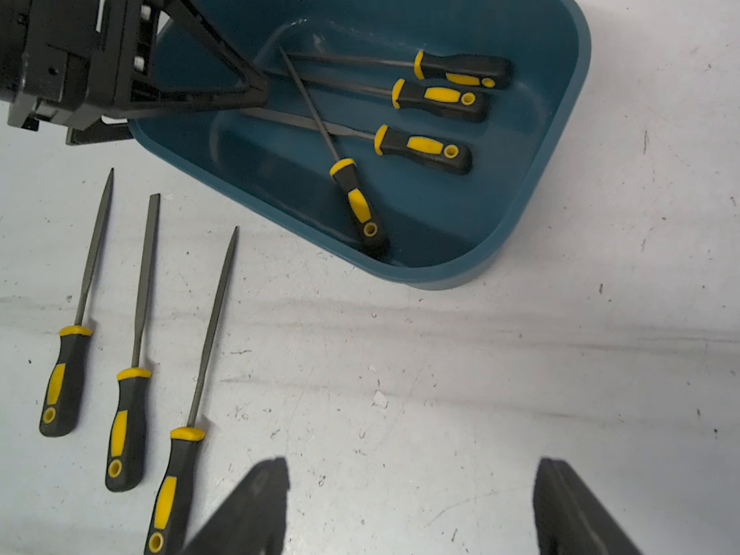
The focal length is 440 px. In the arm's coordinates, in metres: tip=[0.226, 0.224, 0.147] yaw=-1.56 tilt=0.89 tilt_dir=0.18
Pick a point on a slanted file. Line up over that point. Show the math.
Slanted file: at (334, 155)
Going straight down, the gripper lands at: (471, 460)
Error right in the image ≈ -0.082 m
Error up in the image ≈ 0.169 m
Image right, in the arm's axes = (cos(yaw), sin(yaw)) = (cos(-1.56), sin(-1.56)) = (0.011, -1.000)
Image up, in the arm's axes = (-sin(yaw), cos(yaw)) = (1.000, 0.011)
Move = error right × image right + error up × image up = -0.082 × (0.011, -1.000) + 0.169 × (1.000, 0.011) = (0.168, 0.084) m
Target = tip + move = (0.226, 0.224) + (0.168, 0.084) = (0.394, 0.308) m
Length of the move = √(0.168² + 0.084²) = 0.188 m
Lined up to begin with (within 0.02 m)? 0.188 ≥ 0.02, so no
